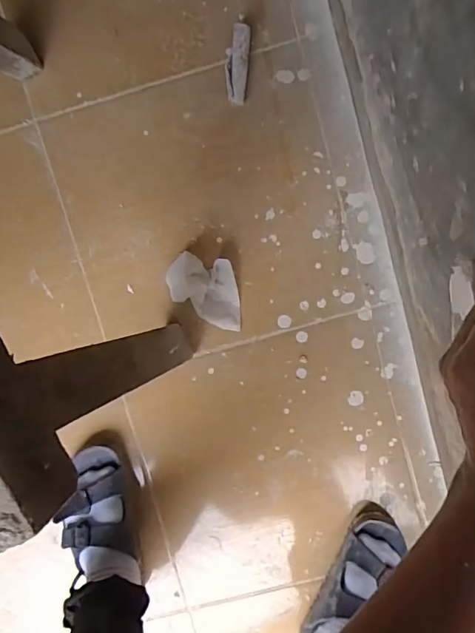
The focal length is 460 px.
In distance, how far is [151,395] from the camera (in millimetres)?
721

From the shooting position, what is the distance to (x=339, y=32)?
626mm

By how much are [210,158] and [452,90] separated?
14.37 inches

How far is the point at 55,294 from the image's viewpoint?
0.717 m

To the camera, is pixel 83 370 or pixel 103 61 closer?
pixel 83 370

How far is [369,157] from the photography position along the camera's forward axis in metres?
0.659

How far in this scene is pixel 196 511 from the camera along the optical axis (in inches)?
29.49

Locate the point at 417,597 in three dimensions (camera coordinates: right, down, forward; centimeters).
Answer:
(10.1, 15.7, 25.8)

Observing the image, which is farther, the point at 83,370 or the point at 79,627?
the point at 79,627

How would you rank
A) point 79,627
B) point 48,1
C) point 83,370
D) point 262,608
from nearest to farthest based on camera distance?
1. point 83,370
2. point 79,627
3. point 48,1
4. point 262,608

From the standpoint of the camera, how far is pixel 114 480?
2.348ft

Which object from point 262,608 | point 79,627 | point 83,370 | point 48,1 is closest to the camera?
point 83,370

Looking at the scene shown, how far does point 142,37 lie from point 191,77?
3.46 inches

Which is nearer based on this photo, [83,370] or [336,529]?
[83,370]

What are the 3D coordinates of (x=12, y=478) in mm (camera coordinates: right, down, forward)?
(-114, 83, 236)

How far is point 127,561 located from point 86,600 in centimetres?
9.4

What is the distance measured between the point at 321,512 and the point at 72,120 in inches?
27.90

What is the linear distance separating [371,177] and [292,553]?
59.5cm

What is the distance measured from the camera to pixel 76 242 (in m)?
0.707

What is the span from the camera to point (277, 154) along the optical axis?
0.678m

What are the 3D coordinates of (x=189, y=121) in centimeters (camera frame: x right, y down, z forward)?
(-7.1, -28.6, 67.8)

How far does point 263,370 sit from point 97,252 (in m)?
0.314

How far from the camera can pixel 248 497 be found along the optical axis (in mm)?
741
